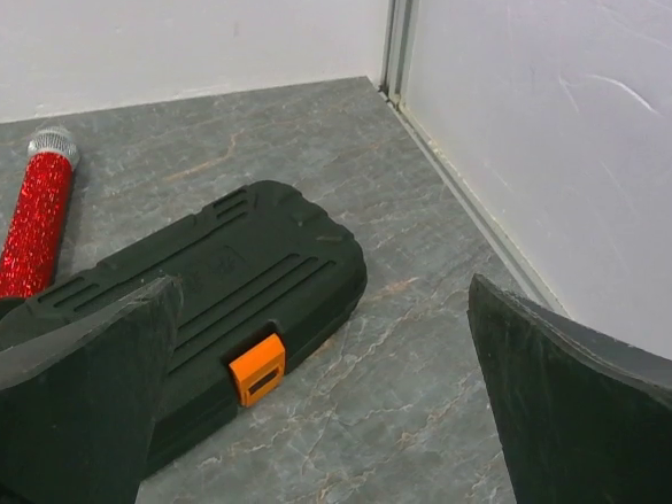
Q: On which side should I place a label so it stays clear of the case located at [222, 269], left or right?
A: right
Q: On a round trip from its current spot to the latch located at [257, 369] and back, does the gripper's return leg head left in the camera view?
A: no
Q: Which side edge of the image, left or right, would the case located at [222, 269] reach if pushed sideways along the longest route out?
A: right
